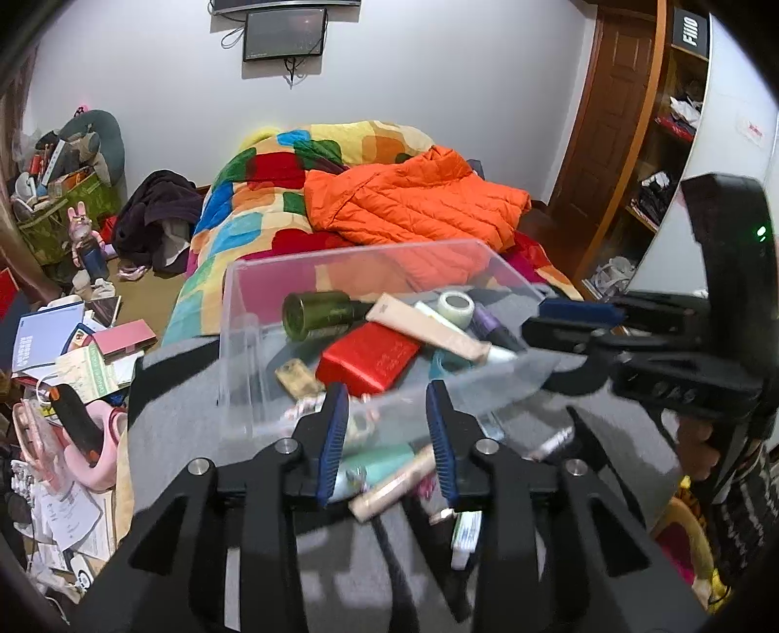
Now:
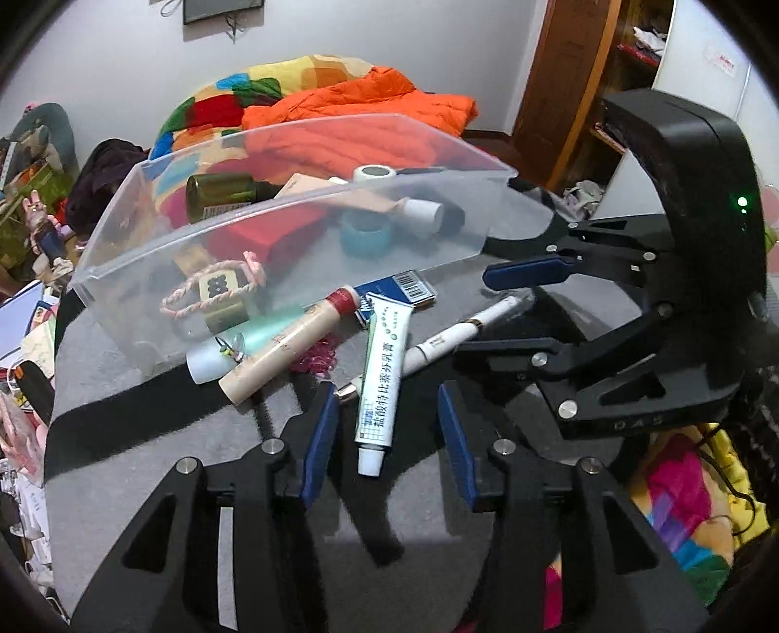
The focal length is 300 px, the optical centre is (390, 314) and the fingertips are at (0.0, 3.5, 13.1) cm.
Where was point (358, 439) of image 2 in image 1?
[454, 546]
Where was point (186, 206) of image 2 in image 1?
[283, 316]
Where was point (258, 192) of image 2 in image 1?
[353, 312]
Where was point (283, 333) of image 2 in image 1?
[398, 472]
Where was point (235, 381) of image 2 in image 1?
[362, 505]
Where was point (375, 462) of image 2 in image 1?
[463, 561]
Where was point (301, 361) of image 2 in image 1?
[411, 491]
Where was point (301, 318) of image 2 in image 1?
[414, 461]
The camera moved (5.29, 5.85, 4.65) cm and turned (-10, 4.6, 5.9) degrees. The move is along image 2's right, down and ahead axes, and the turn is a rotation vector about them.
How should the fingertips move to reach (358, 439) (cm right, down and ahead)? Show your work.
Match in image 1: (454, 546)
Lens distortion: too large to triangulate
Depth ≈ 11.4 cm
Right of the camera ≈ -1.3 cm
Down from the camera ≈ 5.1 cm
Offset = (right, down, depth) − fingertips = (-1.3, 5.1, 11.4) − (0.0, 3.5, 13.1) = (-1.3, 1.6, -1.7) cm
Is that point where the fingertips would close? maybe
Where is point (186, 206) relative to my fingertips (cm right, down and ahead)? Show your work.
Match in image 1: (283, 316)
Lens distortion: too large to triangulate
Depth ≈ 19.1 cm
Right of the camera ≈ -16.6 cm
Down from the camera ≈ -8.8 cm
Offset = (right, down, depth) − fingertips = (-16.6, -8.8, 19.1) − (0.0, 3.5, 13.1) = (-16.6, -12.3, 6.0) cm
Is that point where the fingertips would close? no
